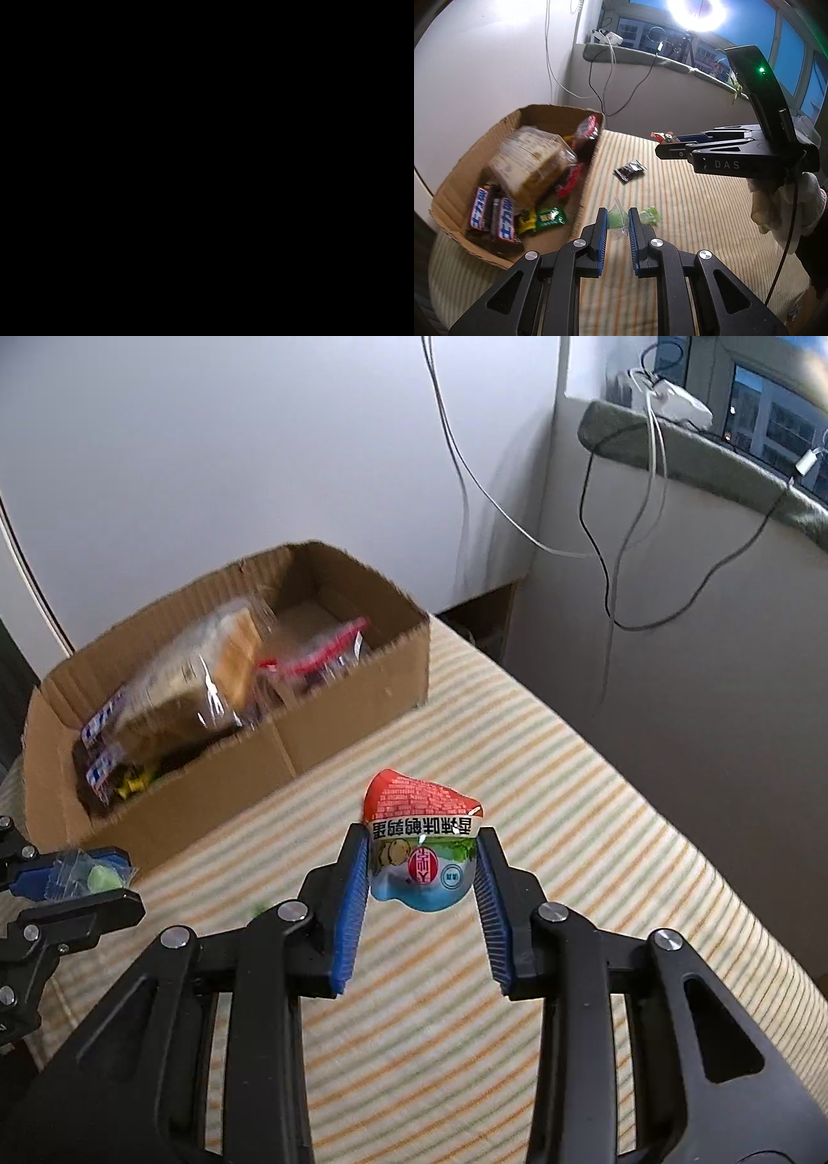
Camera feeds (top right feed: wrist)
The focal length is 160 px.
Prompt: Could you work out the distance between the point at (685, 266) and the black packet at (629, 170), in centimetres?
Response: 19.3

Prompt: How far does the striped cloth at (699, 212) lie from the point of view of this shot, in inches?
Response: 8.8

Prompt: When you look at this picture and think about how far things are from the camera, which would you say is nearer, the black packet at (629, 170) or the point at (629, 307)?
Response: point at (629, 307)

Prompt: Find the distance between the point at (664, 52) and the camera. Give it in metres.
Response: 0.536

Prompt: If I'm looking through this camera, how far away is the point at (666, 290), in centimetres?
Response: 4.5

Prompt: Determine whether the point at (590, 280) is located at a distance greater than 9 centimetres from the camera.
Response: yep

